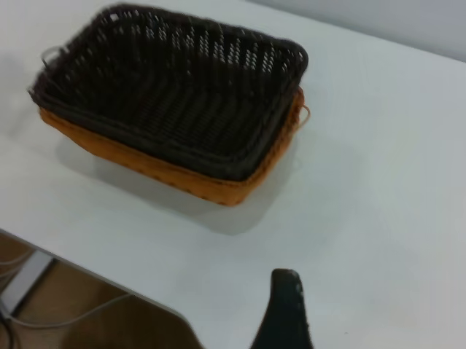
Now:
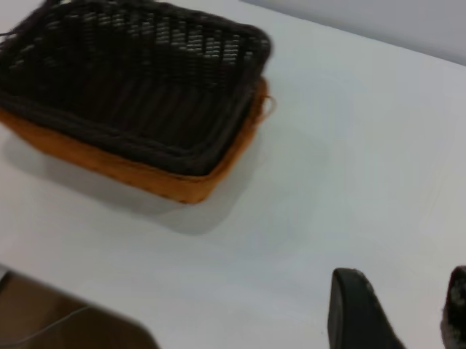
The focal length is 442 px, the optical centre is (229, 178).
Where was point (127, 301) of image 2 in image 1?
[170, 295]
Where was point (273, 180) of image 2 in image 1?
[306, 185]
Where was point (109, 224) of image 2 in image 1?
[153, 223]
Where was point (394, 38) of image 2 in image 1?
[428, 47]
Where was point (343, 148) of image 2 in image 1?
[375, 156]
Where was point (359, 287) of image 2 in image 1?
on the gripper
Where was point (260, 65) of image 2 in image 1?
[296, 78]
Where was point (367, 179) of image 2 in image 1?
[398, 186]
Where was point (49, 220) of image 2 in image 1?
[99, 218]
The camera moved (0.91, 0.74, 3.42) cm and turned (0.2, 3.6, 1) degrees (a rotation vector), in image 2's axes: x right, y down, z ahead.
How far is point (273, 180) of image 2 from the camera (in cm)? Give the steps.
Same point in image 1: (306, 185)
Lens distortion: small
Without the rotation = (306, 185) rotated by (-0.2, -3.6, -1) degrees = (278, 185)
Shift in x = 278 - 273 = 5 px, too small to triangulate
Depth by eye ≈ 55.3 cm
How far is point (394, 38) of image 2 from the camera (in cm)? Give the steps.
Same point in image 1: (428, 47)
Lens distortion: small
Without the rotation = (428, 47) rotated by (-0.2, -3.6, -1) degrees = (393, 49)
Shift in y = 49 - 38 = 11 px
Pixels from centre = 49 - 178 = -129 px
Depth = (focal length * move down - pixels from centre * move ahead) / shift = (442 * 0.74 - (-129) * 3.42) / 11 = (327.08 - (-441.18)) / 11 = 768.26 / 11 = 69.8 cm
